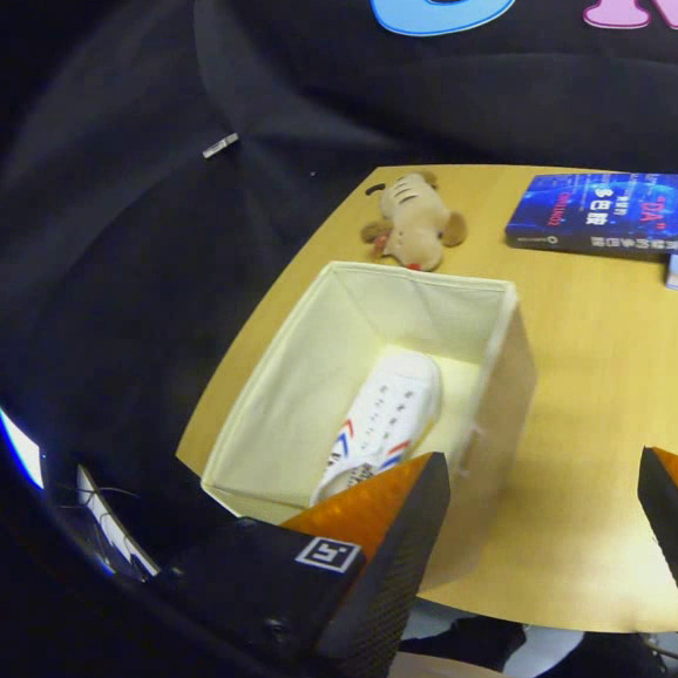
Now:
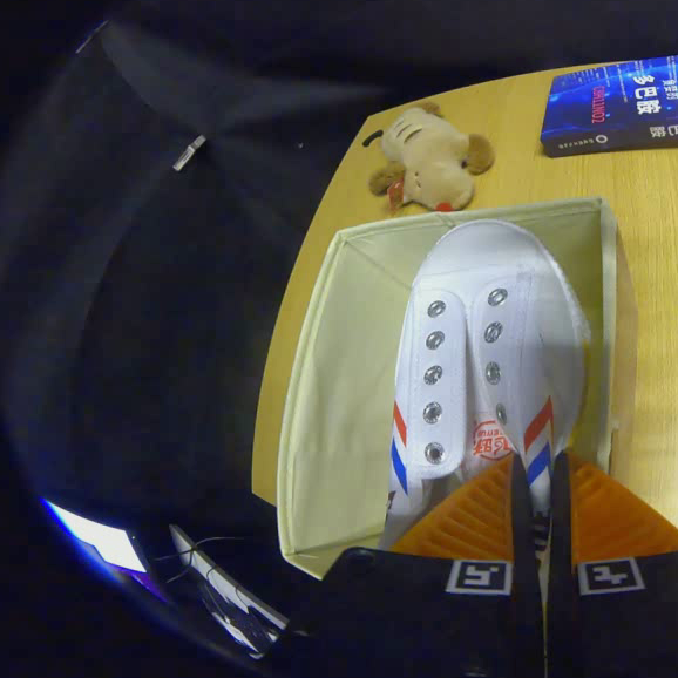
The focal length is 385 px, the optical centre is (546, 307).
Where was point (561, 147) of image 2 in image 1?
[519, 240]
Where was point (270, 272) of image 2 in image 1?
[249, 278]
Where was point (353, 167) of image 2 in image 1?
[352, 210]
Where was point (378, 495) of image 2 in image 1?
[291, 470]
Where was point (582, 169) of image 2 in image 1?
[531, 261]
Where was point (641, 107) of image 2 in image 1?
[590, 218]
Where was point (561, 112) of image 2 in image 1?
[528, 209]
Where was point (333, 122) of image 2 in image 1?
[351, 160]
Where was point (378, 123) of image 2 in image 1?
[383, 177]
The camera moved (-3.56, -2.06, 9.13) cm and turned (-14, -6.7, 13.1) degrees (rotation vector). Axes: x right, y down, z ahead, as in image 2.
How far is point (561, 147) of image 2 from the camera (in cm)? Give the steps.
Match in image 1: (519, 240)
Lens distortion: too large to triangulate
Depth by eye ≈ 43.0 cm
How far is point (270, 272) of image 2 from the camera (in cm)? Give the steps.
Match in image 1: (249, 278)
Lens distortion: too large to triangulate
Depth by eye ≈ 77.6 cm
